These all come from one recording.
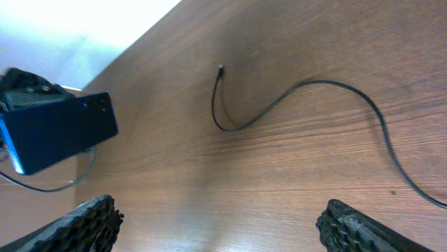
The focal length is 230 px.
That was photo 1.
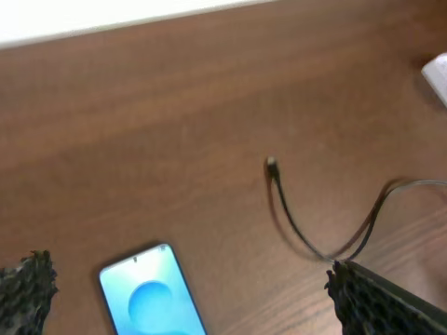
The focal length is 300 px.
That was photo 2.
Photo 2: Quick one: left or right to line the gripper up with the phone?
left

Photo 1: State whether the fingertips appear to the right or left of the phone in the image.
right

